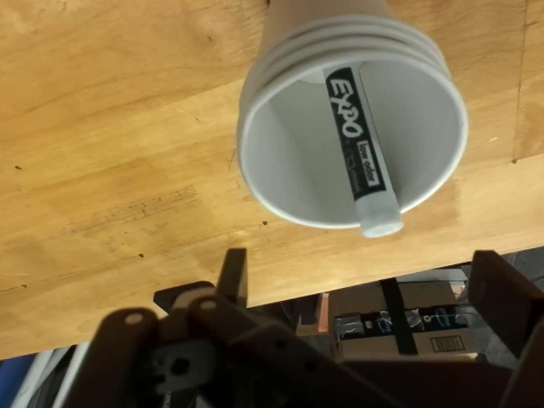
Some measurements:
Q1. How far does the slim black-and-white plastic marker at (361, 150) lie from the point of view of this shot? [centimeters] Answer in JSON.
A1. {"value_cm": 16.5}

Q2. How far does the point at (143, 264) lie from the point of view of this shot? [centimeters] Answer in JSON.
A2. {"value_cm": 45.3}

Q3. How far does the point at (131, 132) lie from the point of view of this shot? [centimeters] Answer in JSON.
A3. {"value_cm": 32.0}

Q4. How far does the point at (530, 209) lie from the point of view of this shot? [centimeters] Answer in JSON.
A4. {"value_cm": 39.8}

